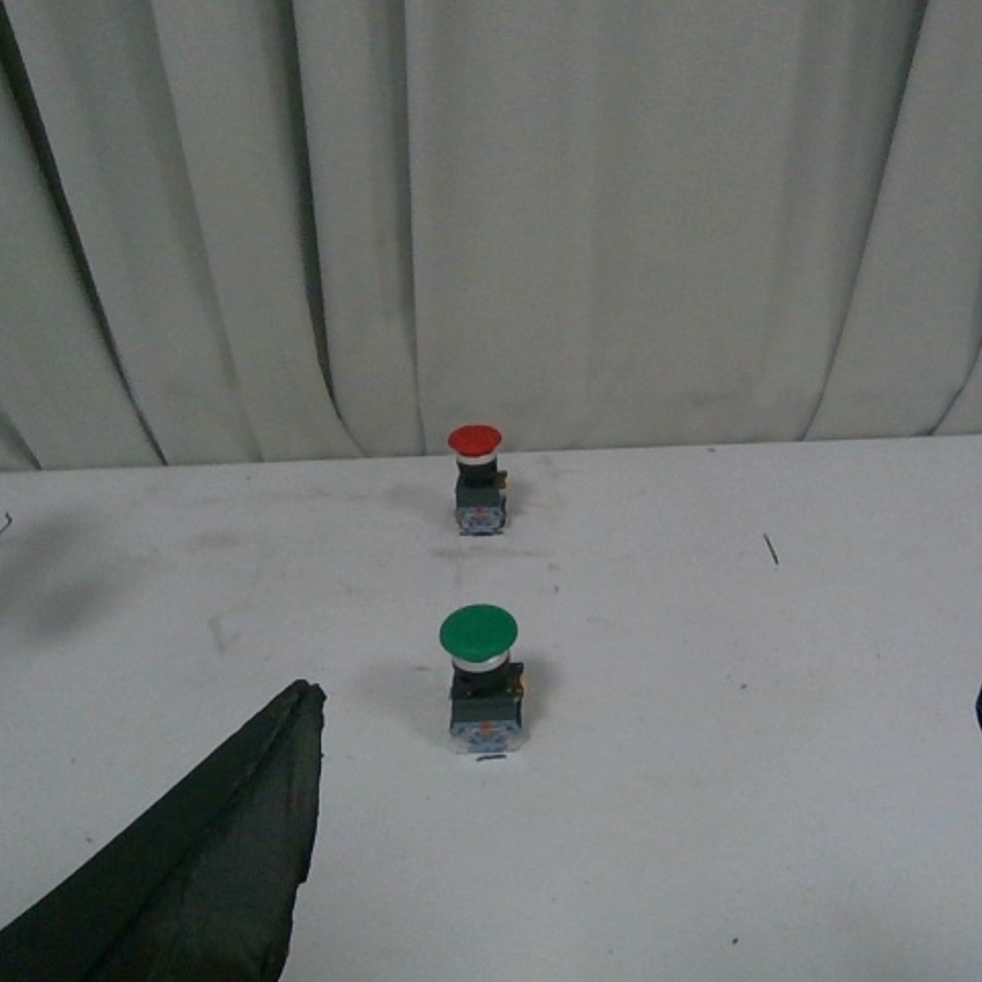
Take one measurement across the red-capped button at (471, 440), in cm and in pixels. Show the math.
True size ≈ 3.6 cm
Edge pixels: (449, 440), (500, 440)
Size in pixels = 500 − 449 = 51 px
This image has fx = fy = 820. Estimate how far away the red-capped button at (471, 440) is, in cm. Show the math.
Depth = focal length × true size ÷ size in pixels = 820 × 3.6 ÷ 51 = 57.9 cm
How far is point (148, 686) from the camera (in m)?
0.48
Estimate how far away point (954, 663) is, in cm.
47.8
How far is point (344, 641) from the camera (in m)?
0.51
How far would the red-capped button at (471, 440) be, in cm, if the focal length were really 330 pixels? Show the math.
Depth = focal length × true size ÷ size in pixels = 330 × 3.6 ÷ 51 = 23.3 cm
